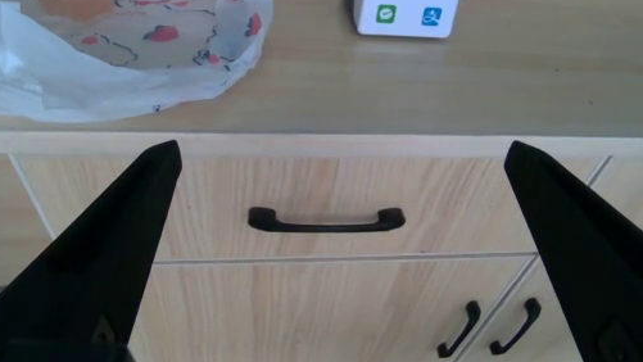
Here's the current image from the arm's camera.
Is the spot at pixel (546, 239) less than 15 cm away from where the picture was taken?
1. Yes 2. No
1
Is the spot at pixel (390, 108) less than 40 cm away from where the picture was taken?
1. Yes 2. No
1
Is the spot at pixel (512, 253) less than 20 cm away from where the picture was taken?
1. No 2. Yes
1
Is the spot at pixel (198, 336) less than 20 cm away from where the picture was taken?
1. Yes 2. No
2
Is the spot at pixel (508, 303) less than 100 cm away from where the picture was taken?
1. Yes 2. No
1
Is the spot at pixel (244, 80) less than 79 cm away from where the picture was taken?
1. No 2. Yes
2
